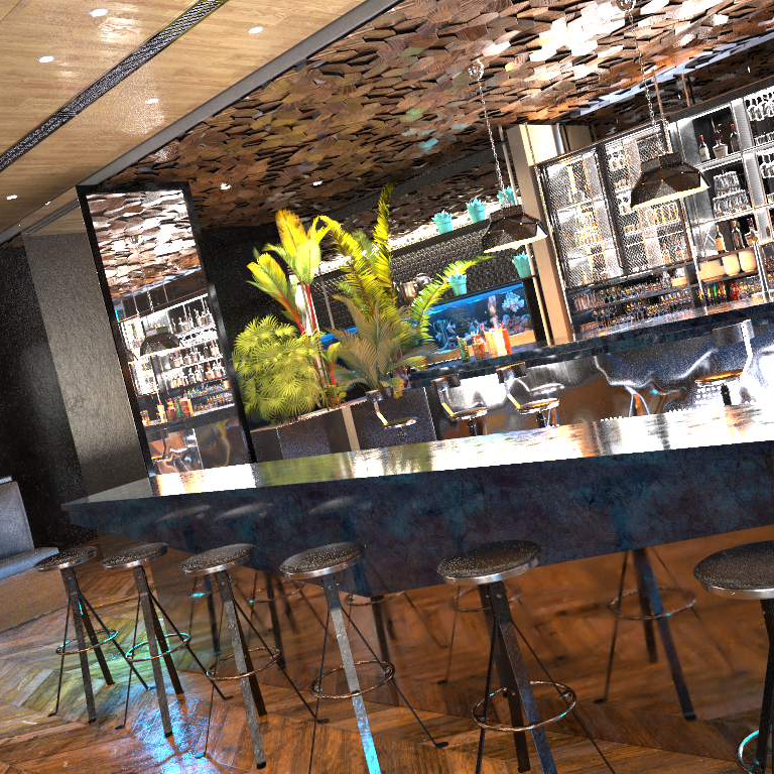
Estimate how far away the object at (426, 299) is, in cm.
1211.0
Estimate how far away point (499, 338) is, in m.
7.737
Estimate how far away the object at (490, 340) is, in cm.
811.6
